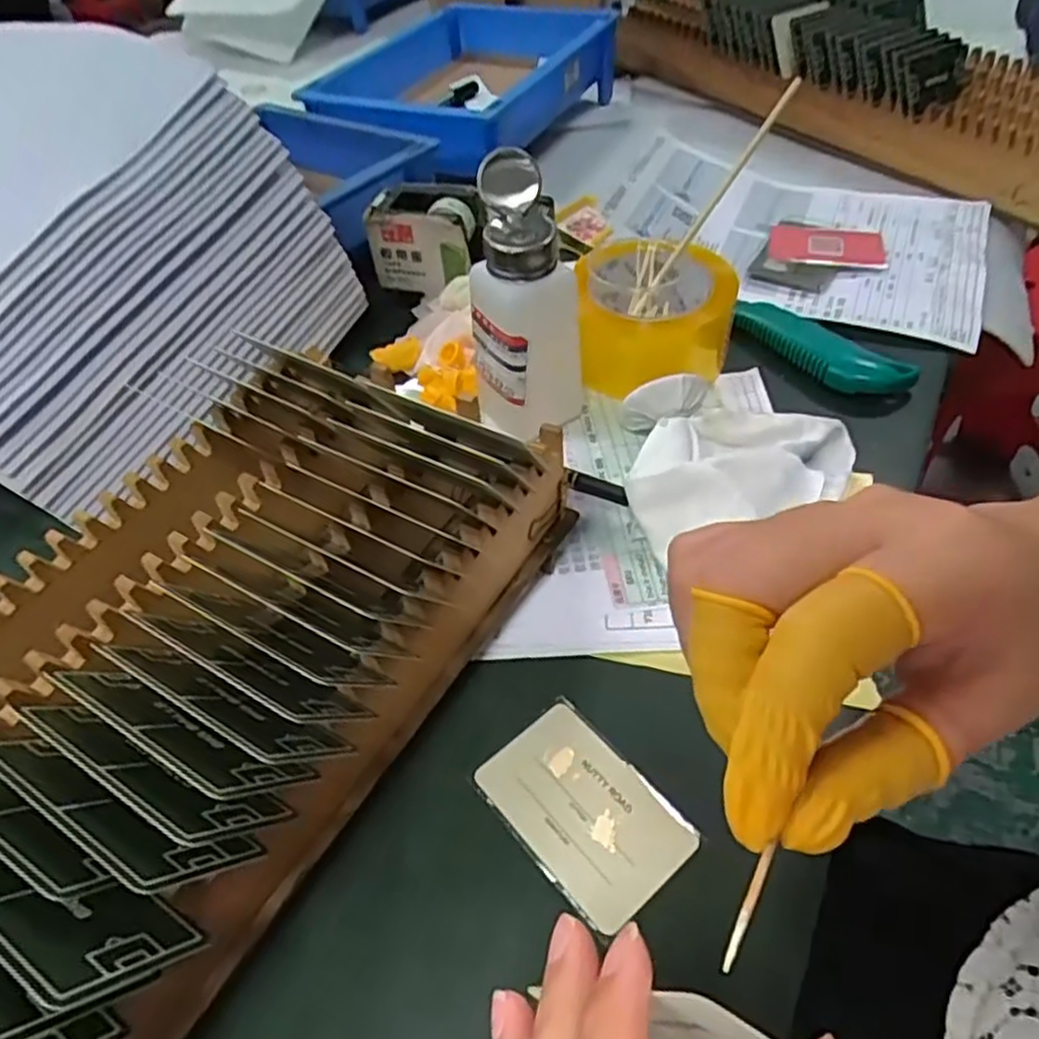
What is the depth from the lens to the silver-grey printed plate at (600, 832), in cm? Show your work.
Opposite edges: (506, 743), (655, 894)
Physical span across the line of sight ≈ 8.9 cm
Span in pixels = √((655 − 506)² + (894 − 743)²) = 212 px
Focal length ≈ 730 px
Depth = focal length × physical span / span in pixels = 730 × 8.9 / 212 = 30.6 cm
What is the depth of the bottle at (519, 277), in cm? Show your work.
Opposite edges: (514, 148), (533, 440)
Physical span across the line of sight ≈ 17.1 cm
Span in pixels = √((533 − 514)² + (440 − 148)²) = 293 px
Depth = focal length × physical span / span in pixels = 730 × 17.1 / 293 = 42.6 cm
